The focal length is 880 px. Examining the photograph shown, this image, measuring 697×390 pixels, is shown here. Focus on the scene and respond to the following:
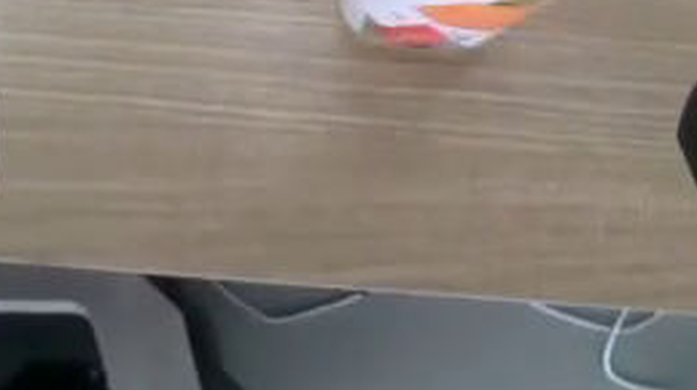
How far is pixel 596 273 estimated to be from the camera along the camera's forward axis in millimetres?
356

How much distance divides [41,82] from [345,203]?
12.8 centimetres

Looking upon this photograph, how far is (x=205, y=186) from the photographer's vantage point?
342 millimetres

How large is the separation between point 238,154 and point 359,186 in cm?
4.9

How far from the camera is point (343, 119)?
1.134 ft

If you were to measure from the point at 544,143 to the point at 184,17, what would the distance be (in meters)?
0.149

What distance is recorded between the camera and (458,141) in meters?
0.350

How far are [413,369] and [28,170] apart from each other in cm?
82.1

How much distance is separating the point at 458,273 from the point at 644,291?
7.3 cm

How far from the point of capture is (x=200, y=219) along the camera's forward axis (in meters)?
0.343

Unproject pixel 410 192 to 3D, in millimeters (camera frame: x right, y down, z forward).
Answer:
(23, -2, 350)

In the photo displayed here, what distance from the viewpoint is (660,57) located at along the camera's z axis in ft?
1.167

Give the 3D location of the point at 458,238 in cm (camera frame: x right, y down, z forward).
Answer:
(4.2, 1.6, 35.2)

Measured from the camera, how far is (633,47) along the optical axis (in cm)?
35.5

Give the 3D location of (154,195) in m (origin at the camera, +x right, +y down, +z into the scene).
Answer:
(-0.076, -0.001, 0.341)

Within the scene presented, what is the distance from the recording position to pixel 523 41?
1.151 feet

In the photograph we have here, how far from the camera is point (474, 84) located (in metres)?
0.350

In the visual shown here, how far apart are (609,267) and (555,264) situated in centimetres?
2.1
